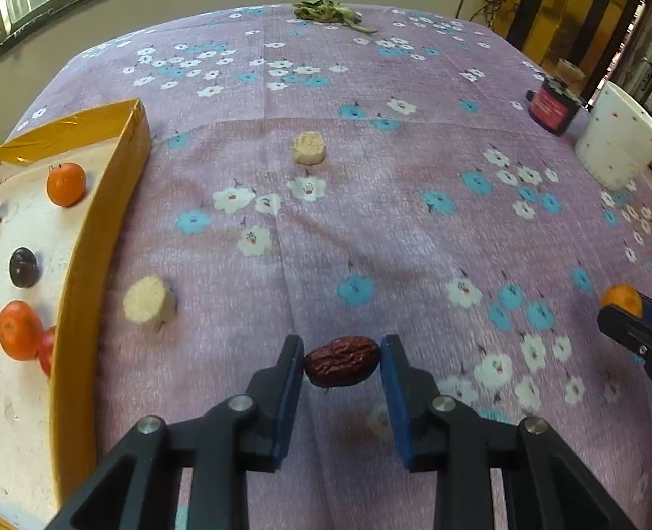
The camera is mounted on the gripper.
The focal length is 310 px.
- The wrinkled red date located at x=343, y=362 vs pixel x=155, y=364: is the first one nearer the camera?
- yes
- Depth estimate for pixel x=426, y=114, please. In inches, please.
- 10.0 in
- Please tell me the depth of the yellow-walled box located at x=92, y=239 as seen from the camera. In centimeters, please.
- 13.6 cm
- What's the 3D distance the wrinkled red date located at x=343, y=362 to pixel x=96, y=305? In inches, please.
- 5.3 in
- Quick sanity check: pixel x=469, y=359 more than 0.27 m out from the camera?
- no
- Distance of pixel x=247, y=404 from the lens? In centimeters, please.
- 7.7 cm
